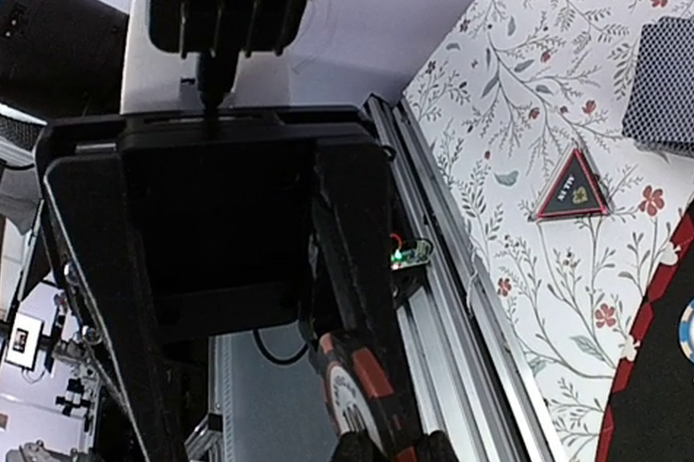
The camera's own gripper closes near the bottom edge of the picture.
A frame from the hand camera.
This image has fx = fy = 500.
1. What is the projected distance from the fingertips to the black triangular marker located at [576, 196] along the approach direction? Measure in millimeters.
234 mm
2. Identify whether the black triangular marker located at [576, 196] is left or right of the gripper in the image.
right
